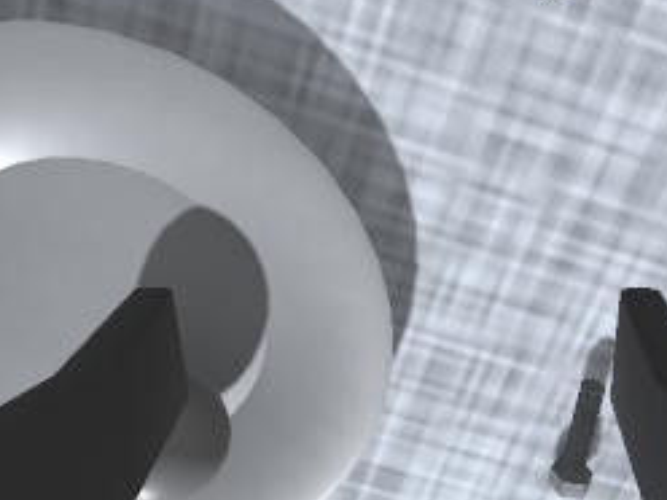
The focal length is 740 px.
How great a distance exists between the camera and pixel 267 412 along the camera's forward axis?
0.817ft

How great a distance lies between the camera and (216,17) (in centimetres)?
20.2

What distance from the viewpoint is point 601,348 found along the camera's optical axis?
23.0cm

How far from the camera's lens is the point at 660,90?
0.628 ft

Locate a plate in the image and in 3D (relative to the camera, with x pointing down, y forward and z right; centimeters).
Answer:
[36, 229], at (-0.7, 23.5, -8.5)
